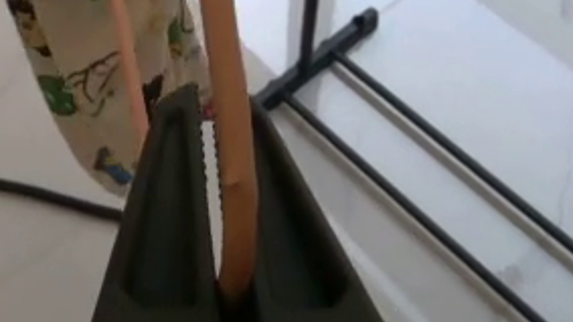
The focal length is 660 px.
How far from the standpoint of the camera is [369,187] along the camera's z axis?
1.159 m

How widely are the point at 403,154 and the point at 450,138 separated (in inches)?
3.09

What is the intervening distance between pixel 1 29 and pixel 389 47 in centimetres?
74.5

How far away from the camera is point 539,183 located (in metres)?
1.133

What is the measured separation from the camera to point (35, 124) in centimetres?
115.8

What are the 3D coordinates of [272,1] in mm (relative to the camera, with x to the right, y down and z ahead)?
(-30, -301, 1238)

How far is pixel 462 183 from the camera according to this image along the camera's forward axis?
115.2cm

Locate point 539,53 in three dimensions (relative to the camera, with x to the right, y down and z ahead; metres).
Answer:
(0.419, -0.186, 1.213)

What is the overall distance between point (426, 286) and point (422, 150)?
0.227 meters

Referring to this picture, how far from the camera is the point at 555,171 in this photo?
3.727 ft

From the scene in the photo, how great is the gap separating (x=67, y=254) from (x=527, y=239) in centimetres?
74.0

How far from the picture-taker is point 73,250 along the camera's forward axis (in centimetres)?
110.0

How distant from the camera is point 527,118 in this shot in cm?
117.0

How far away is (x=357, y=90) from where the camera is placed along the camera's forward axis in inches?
47.93

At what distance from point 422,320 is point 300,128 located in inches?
14.61

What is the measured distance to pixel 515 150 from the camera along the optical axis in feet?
3.776

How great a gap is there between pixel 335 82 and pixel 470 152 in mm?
255

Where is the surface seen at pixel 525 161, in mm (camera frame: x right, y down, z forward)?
(370, -3, 1144)
